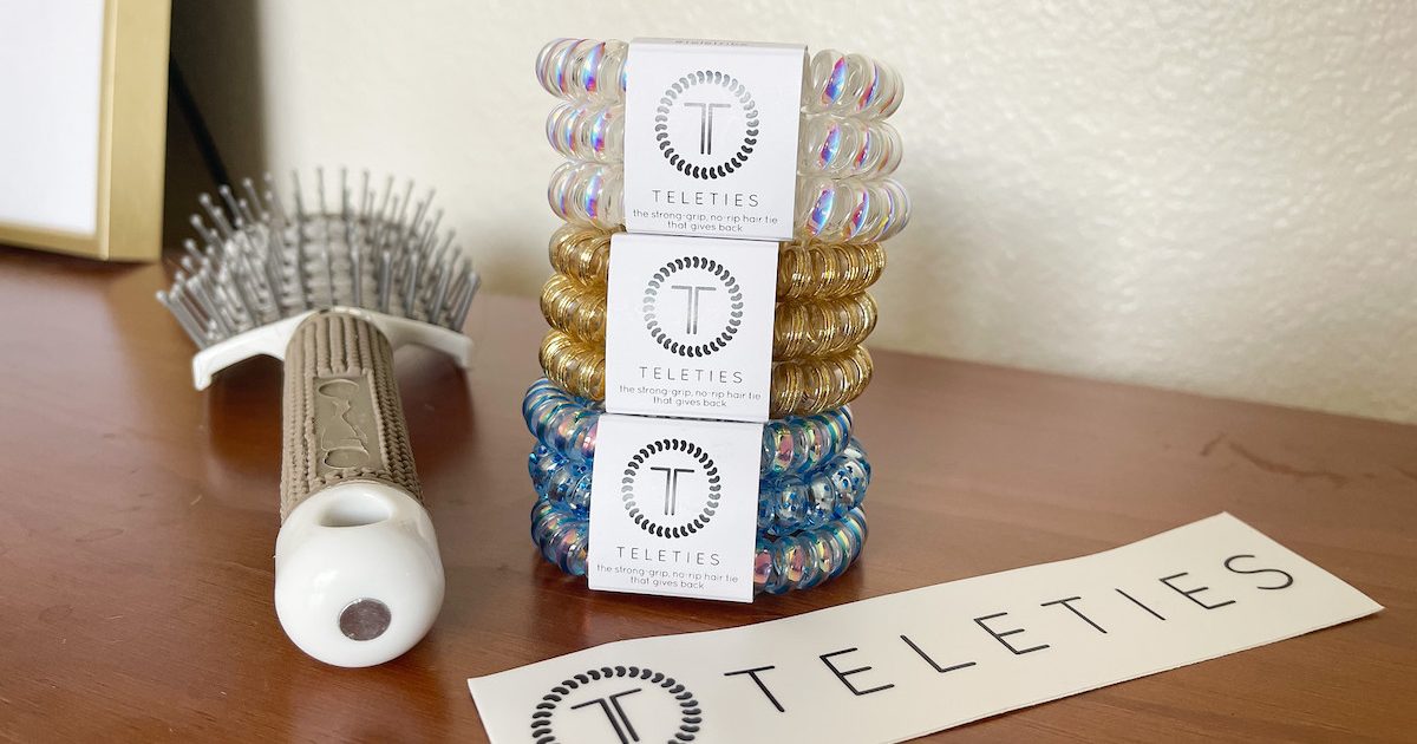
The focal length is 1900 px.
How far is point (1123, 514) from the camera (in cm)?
33.1
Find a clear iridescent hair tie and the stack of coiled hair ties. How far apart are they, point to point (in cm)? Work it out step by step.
Clear iridescent hair tie: pixel (820, 78), depth ≈ 27.9 cm
Stack of coiled hair ties: pixel (803, 311), depth ≈ 28.9 cm
Offset across the image ≈ 3.4 cm
Depth offset = 28.9 - 27.9 = 1.0 cm
Distance = √(offset across the image² + depth offset²) = √(3.4² + 1.0²) = 3.5 cm
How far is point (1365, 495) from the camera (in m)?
0.346
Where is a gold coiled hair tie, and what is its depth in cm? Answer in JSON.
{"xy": [791, 263], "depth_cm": 28.4}
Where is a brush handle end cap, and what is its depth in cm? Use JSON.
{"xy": [357, 574], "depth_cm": 25.9}
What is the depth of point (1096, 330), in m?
0.416
